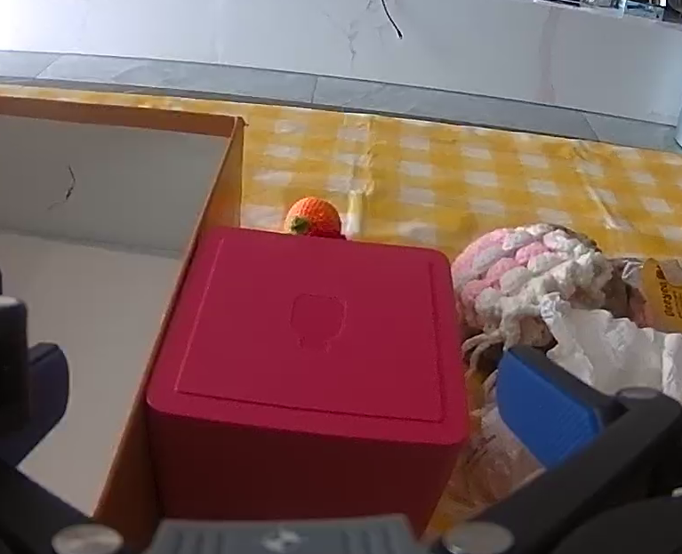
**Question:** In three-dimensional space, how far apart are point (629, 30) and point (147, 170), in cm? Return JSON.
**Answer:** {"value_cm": 166}

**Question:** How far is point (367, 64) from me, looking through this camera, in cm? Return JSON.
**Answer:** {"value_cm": 175}

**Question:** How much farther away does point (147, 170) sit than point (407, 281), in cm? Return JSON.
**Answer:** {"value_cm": 13}

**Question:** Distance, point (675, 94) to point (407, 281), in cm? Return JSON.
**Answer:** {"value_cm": 182}

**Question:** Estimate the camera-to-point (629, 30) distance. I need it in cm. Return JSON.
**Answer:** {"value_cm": 165}

